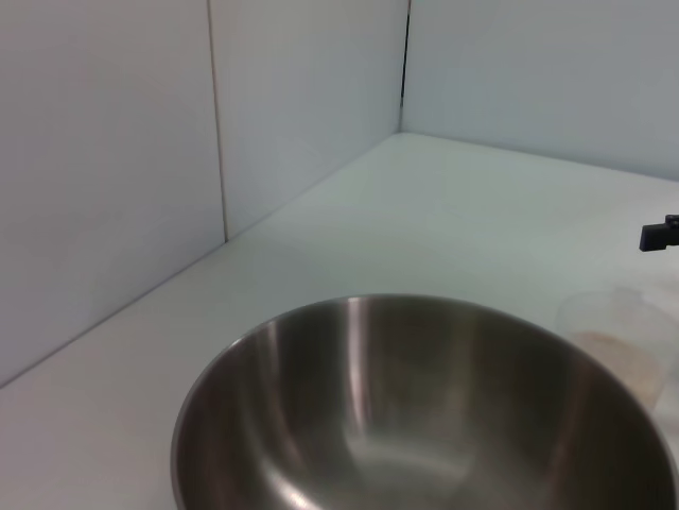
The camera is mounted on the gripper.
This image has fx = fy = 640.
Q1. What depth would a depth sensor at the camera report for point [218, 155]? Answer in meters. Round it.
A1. 0.57

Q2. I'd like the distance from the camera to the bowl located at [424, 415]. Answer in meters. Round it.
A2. 0.40

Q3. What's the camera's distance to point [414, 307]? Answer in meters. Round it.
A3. 0.39

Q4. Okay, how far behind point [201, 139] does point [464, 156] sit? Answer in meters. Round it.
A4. 0.29

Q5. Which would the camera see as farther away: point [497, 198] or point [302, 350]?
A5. point [497, 198]

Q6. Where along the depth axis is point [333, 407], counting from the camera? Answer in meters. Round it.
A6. 0.39

